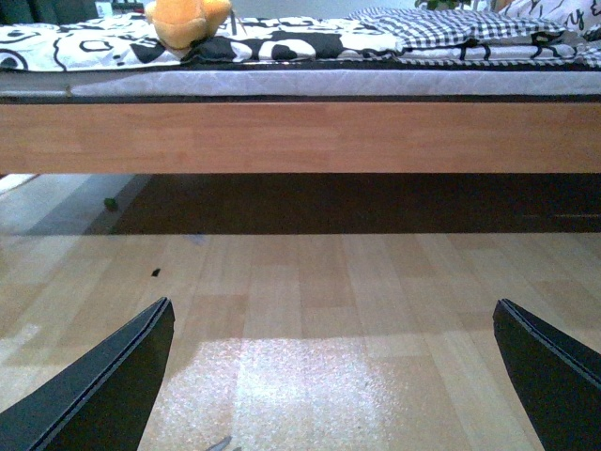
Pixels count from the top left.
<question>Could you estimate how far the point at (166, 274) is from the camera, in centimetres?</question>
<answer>98.6 centimetres</answer>
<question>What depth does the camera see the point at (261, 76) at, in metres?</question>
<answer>0.838 metres</answer>
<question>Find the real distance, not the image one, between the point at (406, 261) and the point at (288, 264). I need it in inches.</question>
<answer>12.8 inches</answer>
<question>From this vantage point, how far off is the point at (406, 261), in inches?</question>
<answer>40.7 inches</answer>
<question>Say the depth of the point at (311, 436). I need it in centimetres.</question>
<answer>61.5 centimetres</answer>
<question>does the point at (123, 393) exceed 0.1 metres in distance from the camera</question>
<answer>No</answer>
